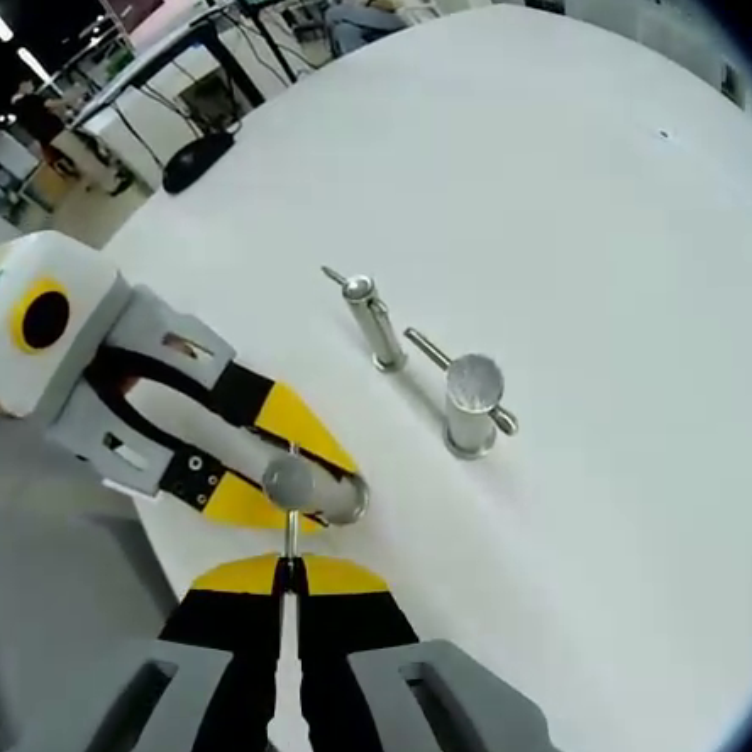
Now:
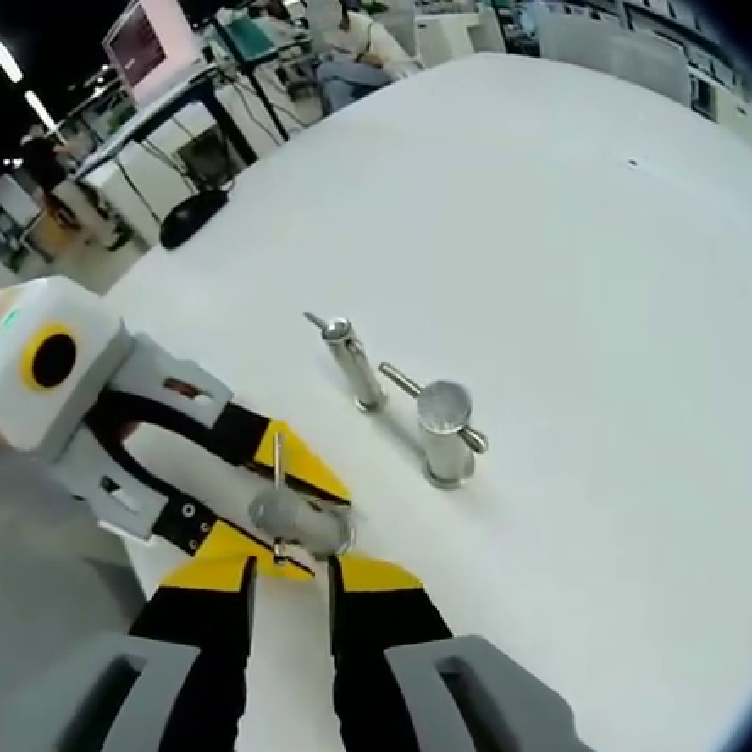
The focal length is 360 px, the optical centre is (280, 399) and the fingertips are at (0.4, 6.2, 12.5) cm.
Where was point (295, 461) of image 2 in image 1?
[300, 431]
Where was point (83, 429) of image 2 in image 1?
[82, 384]
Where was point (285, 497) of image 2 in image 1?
[299, 464]
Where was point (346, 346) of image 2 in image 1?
[368, 305]
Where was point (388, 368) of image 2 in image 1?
[414, 334]
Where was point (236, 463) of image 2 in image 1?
[239, 425]
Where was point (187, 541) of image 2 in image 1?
[195, 496]
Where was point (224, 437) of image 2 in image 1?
[225, 400]
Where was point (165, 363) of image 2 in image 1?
[165, 317]
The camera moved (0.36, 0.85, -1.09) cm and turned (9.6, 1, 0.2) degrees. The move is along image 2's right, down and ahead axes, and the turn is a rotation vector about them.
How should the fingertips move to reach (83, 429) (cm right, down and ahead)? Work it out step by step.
Match in image 1: (82, 384)
Lens distortion: too large to triangulate
Estimated depth ≈ 14.9 cm
Right of the camera ≈ -9.1 cm
Down from the camera ≈ 1.4 cm
Offset = (right, down, depth) - fingertips = (-9.1, 1.4, 14.9) - (0.4, 6.2, 12.5) = (-9.5, -4.8, 2.4) cm
Between the fingers? no
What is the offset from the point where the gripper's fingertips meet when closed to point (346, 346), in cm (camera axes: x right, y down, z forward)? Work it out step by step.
Match in image 1: (368, 305)
Lens distortion: too large to triangulate
Estimated depth ≈ 14.7 cm
Right of the camera = (x - centre x) * depth / focal length = (346 - 280) * 14.7 / 360 = 2.7 cm
Down from the camera = (y - centre y) * depth / focal length = (346 - 399) * 14.7 / 360 = -2.2 cm
Offset = (right, down, depth) - fingertips = (2.7, -2.2, 14.7) - (0.4, 6.2, 12.5) = (2.3, -8.4, 2.2) cm
Between the fingers? no
